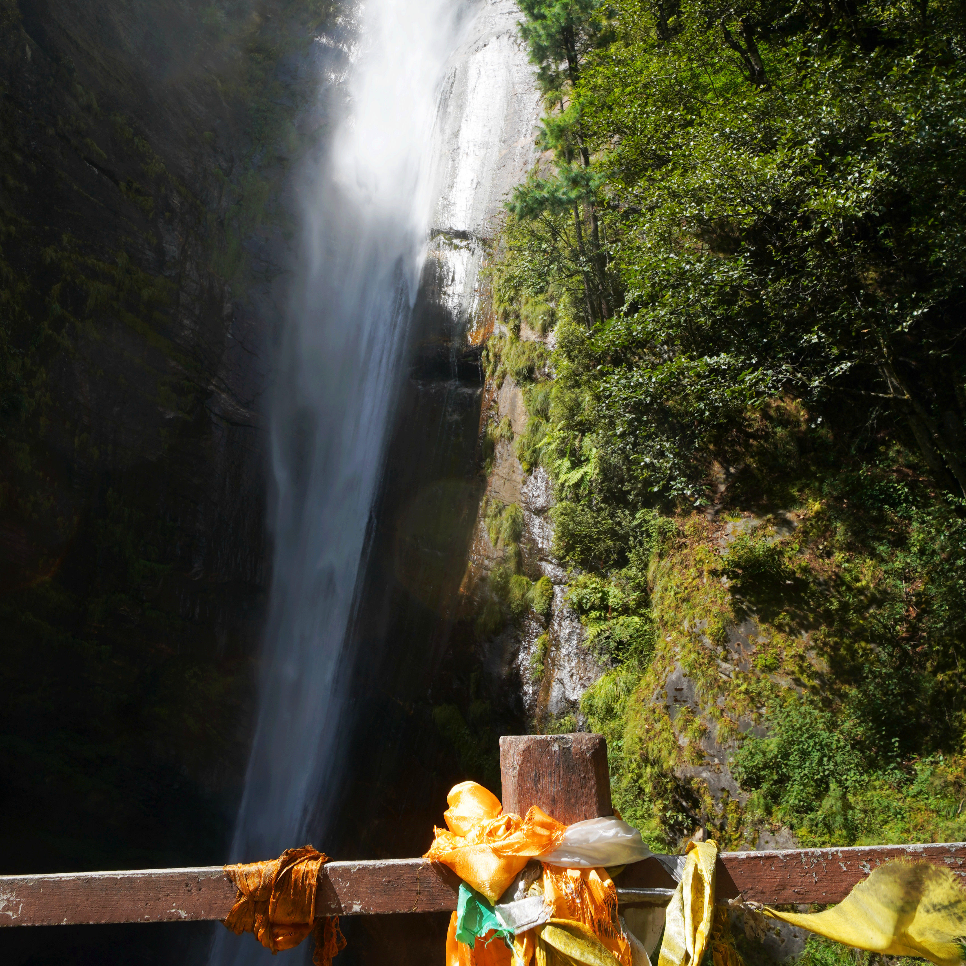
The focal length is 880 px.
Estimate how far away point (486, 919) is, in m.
2.359
